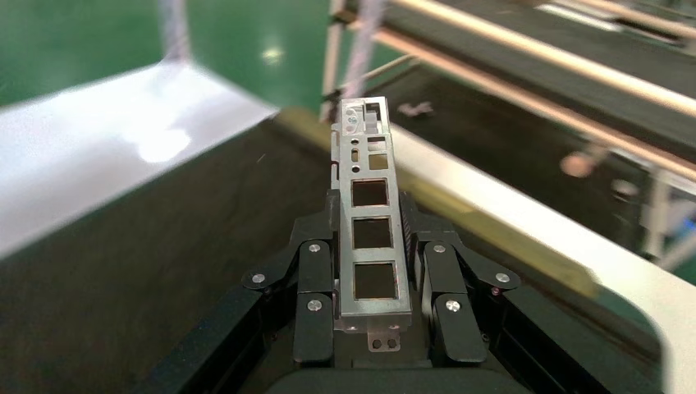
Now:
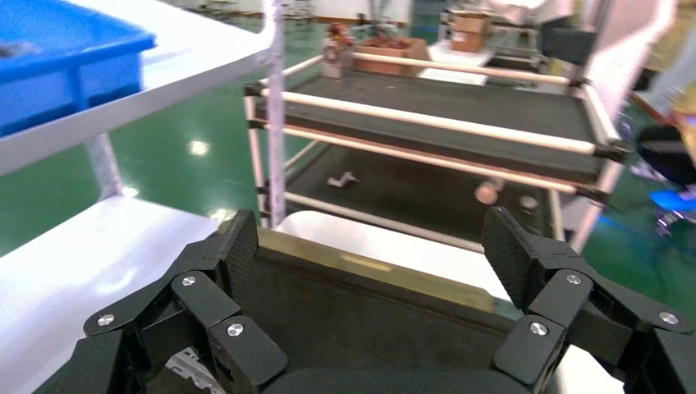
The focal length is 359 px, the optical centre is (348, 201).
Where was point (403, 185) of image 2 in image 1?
[483, 132]
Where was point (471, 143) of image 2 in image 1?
[595, 95]
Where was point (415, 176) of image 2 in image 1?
[499, 126]
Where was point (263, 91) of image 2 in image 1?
out of view
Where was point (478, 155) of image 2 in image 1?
[598, 112]
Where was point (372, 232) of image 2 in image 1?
[453, 166]
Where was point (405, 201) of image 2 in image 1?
[481, 149]
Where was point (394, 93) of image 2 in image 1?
[508, 19]
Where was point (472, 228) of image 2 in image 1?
[548, 198]
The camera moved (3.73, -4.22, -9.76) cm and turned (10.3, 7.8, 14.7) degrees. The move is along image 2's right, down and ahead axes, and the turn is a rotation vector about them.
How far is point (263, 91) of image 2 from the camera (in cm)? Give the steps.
Match in image 1: out of view, so can't triangulate
Depth by eye ~ 116.7 cm
